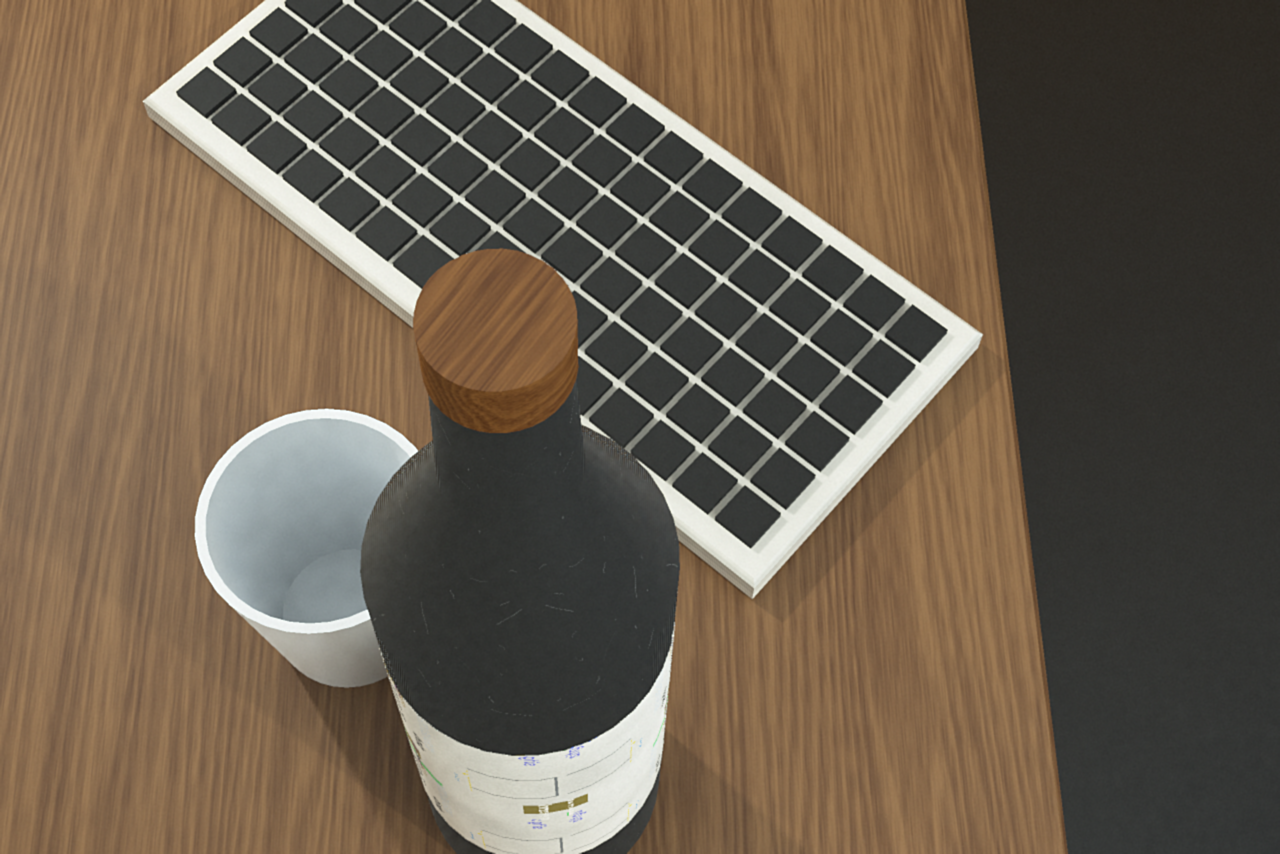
the bottle at <522, 579> compared to the keyboard at <624, 206>, nearer	the bottle
Distance (the cup at <301, 536>, the keyboard at <624, 206>)	17 cm
the cup at <301, 536> z-depth	62 cm
the surface at <323, 786> distance to camera	61 cm
true distance the surface at <507, 458> to the bottle at <522, 579>	5 cm
measured depth of the surface at <1012, 306>	168 cm
